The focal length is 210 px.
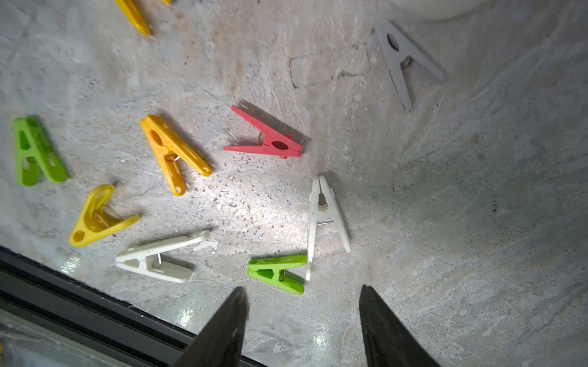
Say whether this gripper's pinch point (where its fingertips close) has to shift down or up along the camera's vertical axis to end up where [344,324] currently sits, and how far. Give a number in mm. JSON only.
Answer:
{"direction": "down", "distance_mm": 70}

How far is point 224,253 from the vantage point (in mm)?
176

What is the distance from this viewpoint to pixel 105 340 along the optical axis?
0.195m

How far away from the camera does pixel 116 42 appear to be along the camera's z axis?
0.146 metres

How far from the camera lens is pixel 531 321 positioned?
0.181m

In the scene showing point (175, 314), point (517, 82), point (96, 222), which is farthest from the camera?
point (175, 314)

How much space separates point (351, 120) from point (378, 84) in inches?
1.15

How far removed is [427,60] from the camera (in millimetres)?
142

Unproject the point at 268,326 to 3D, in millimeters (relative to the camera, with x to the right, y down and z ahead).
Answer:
(-28, 124, 189)

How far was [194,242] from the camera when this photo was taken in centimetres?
16.0

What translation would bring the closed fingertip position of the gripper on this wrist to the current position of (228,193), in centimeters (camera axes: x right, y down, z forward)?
(-5.6, -4.2, 7.0)

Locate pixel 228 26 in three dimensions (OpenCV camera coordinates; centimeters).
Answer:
(-4.9, -9.9, 14.2)

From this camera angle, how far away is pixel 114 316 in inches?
7.49

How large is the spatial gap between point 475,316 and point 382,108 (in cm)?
18.9

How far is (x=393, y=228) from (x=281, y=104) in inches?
4.99

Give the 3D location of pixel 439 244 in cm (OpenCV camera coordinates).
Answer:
(11.6, 4.9, 16.9)

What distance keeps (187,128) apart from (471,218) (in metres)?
0.231

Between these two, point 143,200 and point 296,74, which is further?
point 143,200

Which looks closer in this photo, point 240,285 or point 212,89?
point 212,89

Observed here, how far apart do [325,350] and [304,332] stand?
0.087 feet

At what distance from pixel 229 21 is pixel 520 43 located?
7.81 inches

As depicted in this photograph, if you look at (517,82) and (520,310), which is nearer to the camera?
(517,82)

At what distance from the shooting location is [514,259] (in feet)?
0.559

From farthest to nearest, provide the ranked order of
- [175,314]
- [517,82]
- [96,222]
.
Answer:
[175,314]
[96,222]
[517,82]

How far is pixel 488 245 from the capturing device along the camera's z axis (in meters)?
0.169

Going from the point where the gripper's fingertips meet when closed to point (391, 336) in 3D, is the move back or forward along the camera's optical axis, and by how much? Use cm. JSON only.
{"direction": "back", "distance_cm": 3.0}

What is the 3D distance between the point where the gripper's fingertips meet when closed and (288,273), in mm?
86
